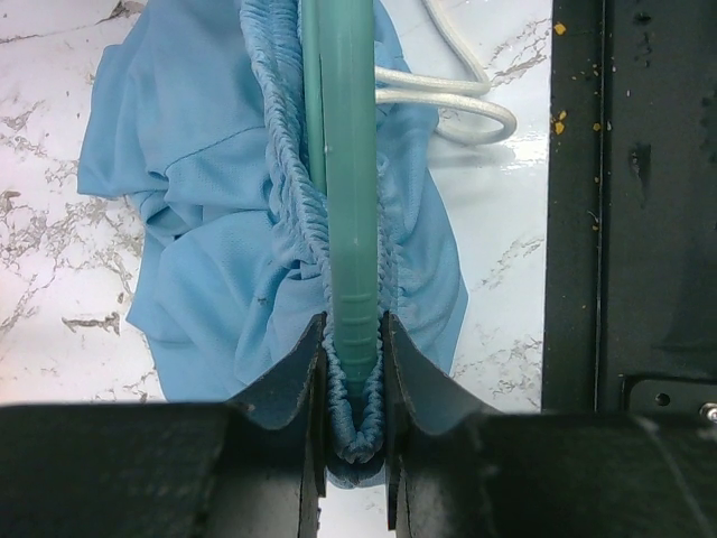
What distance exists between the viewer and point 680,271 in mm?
219

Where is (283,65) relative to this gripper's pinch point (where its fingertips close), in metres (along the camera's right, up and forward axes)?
(-0.030, 0.098, 0.020)

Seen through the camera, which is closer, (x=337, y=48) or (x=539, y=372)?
(x=337, y=48)

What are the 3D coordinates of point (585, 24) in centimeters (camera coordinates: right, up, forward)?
(12.1, 13.6, 23.9)

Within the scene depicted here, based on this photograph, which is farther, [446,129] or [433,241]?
[446,129]

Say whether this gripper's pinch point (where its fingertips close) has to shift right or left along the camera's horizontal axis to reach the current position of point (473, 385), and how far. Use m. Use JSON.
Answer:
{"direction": "right", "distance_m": 0.064}

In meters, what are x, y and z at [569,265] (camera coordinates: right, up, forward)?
(0.112, 0.003, 0.240)

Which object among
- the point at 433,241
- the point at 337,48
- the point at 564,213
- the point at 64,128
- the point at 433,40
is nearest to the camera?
the point at 337,48

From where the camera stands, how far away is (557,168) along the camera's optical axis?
243mm

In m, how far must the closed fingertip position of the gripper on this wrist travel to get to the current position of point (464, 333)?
0.123

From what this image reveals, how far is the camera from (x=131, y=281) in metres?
0.336

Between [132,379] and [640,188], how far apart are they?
0.362 meters

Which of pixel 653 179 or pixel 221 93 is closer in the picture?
pixel 653 179

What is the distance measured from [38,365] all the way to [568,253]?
0.419 meters

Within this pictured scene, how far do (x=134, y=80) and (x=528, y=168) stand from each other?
260mm

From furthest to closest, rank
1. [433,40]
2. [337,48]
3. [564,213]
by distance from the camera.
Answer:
[433,40] → [564,213] → [337,48]

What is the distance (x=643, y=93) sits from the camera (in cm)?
22.6

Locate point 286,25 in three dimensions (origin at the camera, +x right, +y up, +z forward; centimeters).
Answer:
(-3.1, 9.8, 17.3)

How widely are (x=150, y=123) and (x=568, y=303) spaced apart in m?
0.270

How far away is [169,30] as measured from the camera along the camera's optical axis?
27.4 centimetres

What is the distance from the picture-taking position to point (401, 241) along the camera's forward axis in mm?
204

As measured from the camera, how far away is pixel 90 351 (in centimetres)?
34.9

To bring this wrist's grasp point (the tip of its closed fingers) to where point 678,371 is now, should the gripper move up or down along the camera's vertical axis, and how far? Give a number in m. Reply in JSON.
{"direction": "down", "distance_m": 0.032}

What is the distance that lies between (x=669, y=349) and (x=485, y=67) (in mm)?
182

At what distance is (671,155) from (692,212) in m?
0.031

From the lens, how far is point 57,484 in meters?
0.031

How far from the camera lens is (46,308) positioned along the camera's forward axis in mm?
366
